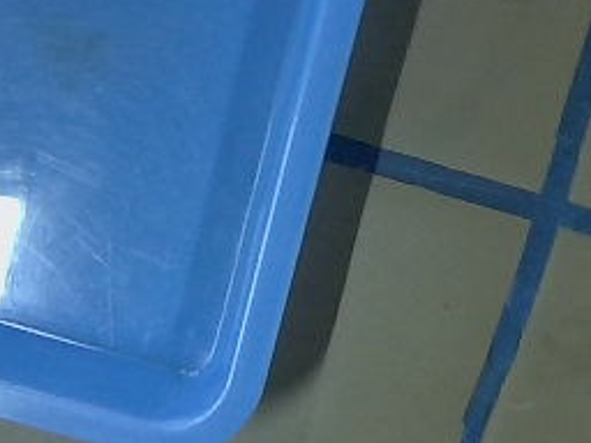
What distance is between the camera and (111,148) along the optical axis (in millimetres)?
405

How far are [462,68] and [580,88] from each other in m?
0.043

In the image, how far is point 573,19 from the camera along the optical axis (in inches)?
14.35

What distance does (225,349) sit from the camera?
0.390 metres

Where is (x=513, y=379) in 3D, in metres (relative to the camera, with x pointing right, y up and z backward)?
(0.080, -0.059, -0.390)

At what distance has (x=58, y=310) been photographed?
42.0 centimetres

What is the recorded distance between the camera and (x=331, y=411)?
0.406 meters

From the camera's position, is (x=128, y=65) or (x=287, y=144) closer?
(x=287, y=144)

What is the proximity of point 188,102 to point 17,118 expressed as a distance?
0.208 feet

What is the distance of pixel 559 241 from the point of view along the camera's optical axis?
0.378 meters

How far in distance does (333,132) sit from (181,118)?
0.055 metres

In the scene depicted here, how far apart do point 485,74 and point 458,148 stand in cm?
2.8

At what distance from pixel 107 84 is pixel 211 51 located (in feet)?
0.131

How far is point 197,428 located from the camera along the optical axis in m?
0.382

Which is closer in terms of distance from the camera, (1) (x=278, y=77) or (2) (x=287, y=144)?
(2) (x=287, y=144)

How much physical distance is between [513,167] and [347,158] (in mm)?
60

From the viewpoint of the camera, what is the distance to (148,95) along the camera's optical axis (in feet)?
1.308

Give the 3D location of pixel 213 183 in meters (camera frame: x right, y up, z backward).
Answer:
(-0.029, 0.014, -0.400)

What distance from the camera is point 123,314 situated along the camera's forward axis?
41.5 centimetres

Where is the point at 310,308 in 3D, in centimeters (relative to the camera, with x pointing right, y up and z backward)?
(0.6, -3.2, -40.1)
